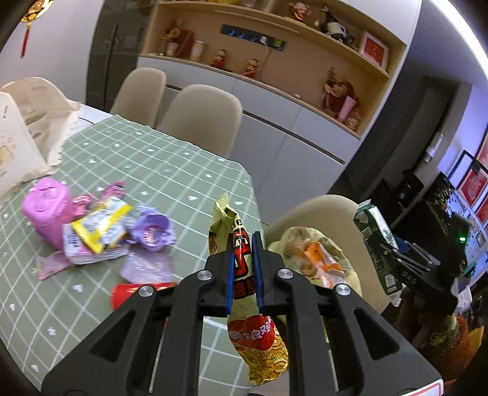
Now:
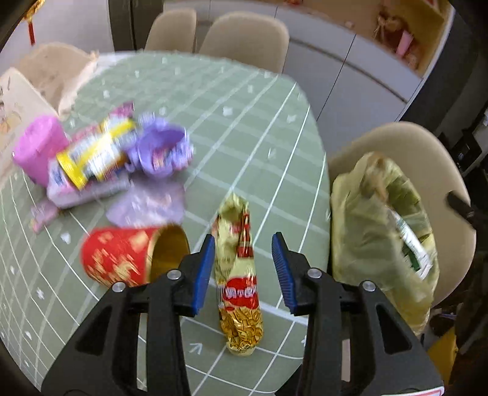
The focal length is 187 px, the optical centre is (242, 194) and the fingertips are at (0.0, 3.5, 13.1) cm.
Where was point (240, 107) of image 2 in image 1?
[202, 192]
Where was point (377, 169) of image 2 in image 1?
[298, 237]
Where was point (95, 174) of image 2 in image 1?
[109, 244]
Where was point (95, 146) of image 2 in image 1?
[105, 223]
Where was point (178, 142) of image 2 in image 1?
[166, 227]
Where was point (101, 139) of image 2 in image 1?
[109, 217]
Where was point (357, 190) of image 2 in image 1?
[283, 254]
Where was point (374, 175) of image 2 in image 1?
[294, 241]
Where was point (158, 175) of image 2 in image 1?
[152, 248]
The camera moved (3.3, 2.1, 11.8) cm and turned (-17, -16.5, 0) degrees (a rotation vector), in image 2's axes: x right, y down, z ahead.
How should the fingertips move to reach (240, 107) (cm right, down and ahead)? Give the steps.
Same point in image 1: (202, 192)
Lens distortion: too large to triangulate
Depth by eye ~ 29.2 cm
Right of the camera ~ -0.3 cm
Down from the camera ~ -14.8 cm
Offset = (right, down, depth) - fingertips = (-0.3, -14.8, 29.2) - (0.0, 3.5, 13.1) = (-0.3, -18.3, 16.1) cm
Would closing now pinch that exact spot? no
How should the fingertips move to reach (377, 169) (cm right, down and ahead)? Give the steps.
Same point in image 1: (298, 237)
Lens distortion: too large to triangulate
Depth by eye ~ 18.0 cm
Right of the camera ~ 16.2 cm
Down from the camera ~ -3.0 cm
Offset = (right, down, depth) - fingertips = (16.2, -3.0, 18.0) - (0.0, 3.5, 13.1) = (16.2, -6.5, 4.9) cm
Would closing now pinch that exact spot? no
